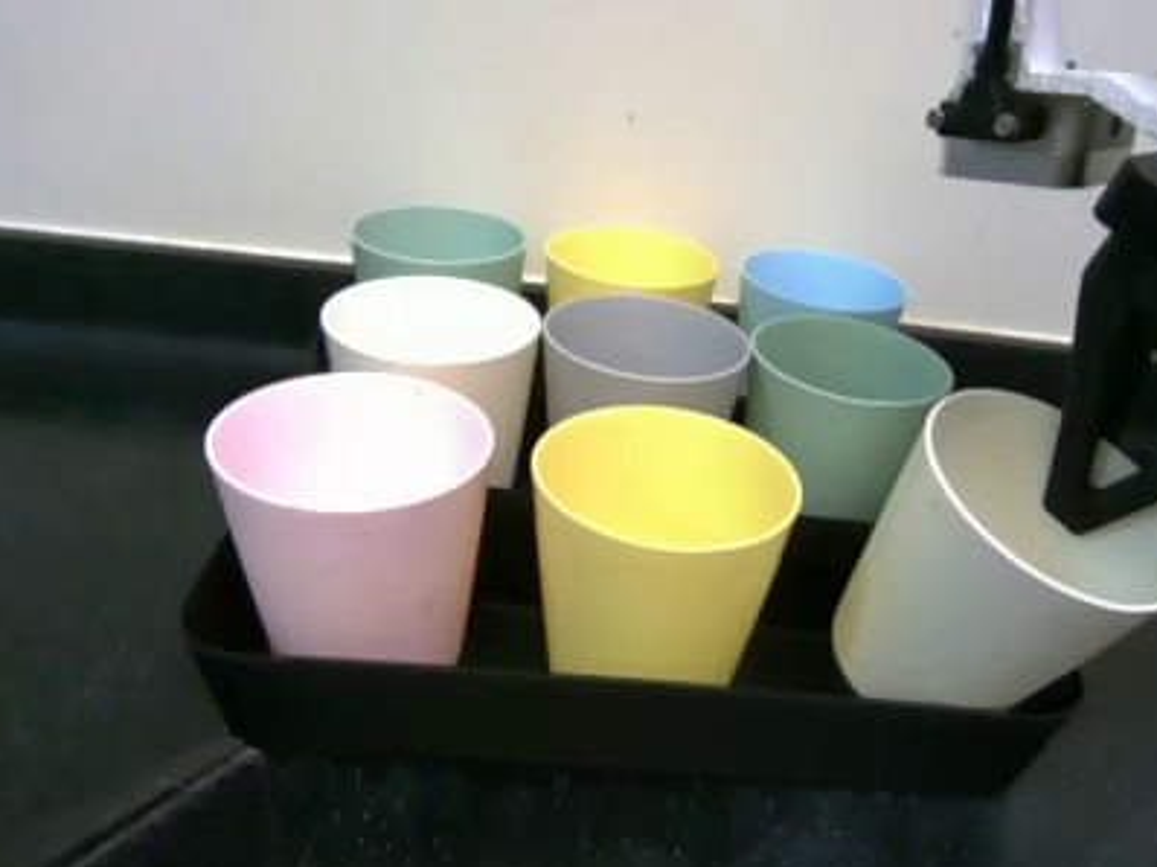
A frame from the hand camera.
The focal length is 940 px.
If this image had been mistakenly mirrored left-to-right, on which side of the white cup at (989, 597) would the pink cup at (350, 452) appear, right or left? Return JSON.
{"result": "right"}
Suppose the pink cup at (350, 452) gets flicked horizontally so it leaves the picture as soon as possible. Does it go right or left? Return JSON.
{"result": "left"}
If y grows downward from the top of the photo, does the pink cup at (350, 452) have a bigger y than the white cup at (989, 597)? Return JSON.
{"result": "no"}
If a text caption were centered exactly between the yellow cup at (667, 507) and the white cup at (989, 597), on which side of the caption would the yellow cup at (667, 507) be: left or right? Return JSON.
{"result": "left"}
